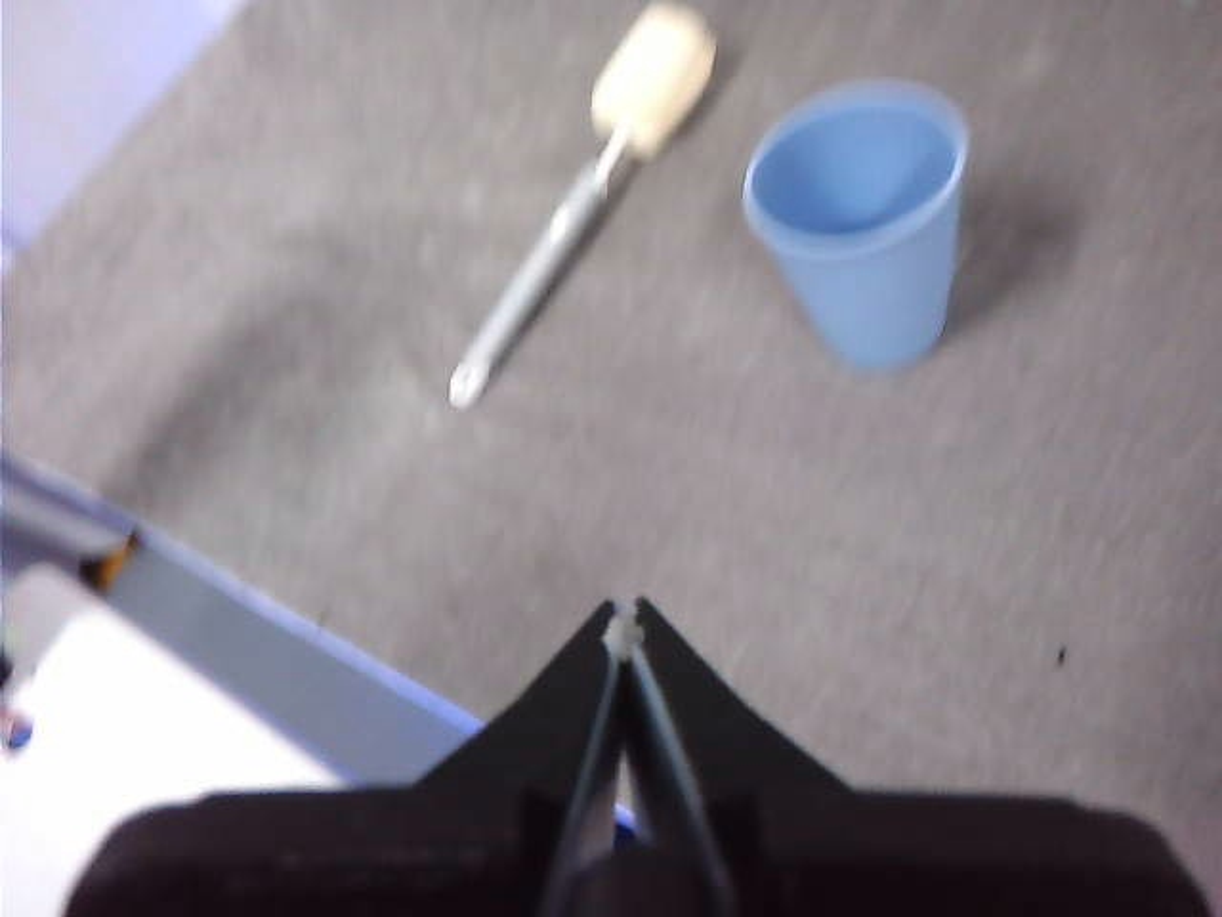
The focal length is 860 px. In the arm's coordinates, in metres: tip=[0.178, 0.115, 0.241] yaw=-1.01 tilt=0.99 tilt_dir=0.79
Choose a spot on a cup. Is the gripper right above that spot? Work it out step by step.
Cup: pixel (854, 182)
Spot straight below the gripper: (821, 857)
Gap right in the picture ≈ 0.055 m
Gap up in the picture ≈ 0.257 m
Picture right, in the arm's axes = (cos(yaw), sin(yaw)) = (cos(-1.01), sin(-1.01)) = (0.532, -0.847)
Picture up, in the arm's axes = (-sin(yaw), cos(yaw)) = (0.847, 0.532)
Move = gap right × picture right + gap up × picture up = 0.055 × (0.532, -0.847) + 0.257 × (0.847, 0.532) = (0.247, 0.090) m
Target = tip + move = (0.178, 0.115) + (0.247, 0.090) = (0.425, 0.205) m
Distance to move = √(0.247² + 0.090²) = 0.263 m
Lined up (within 0.02 m)? 0.263 ≥ 0.02, so no
